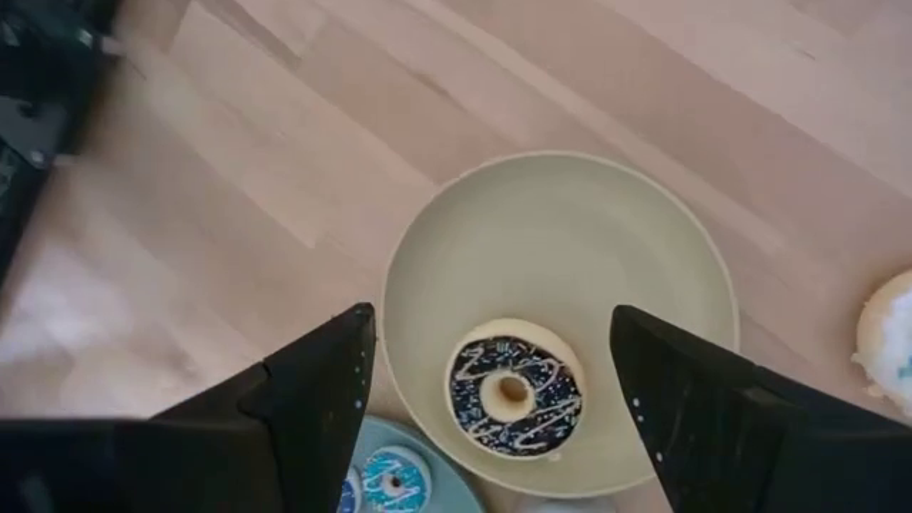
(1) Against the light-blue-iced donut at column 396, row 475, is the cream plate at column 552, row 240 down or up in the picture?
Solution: up
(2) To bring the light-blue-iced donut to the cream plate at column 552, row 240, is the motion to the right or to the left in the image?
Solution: right
